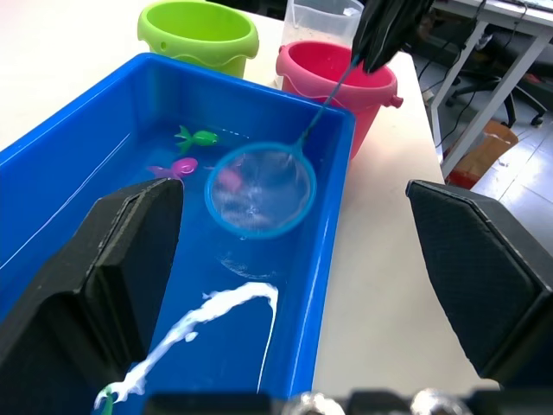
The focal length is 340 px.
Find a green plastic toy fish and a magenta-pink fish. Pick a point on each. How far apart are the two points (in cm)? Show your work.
Green plastic toy fish: pixel (202, 137), depth ≈ 29.2 cm
Magenta-pink fish: pixel (185, 166), depth ≈ 26.6 cm
Difference across the image ≈ 2.9 cm
Depth difference = 29.2 - 26.6 = 2.6 cm
Distance = √(difference across the image² + depth difference²) = √(2.9² + 2.6²) = 3.9 cm
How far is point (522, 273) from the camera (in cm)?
5.8
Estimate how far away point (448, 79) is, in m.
1.528
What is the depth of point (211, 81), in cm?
27.1
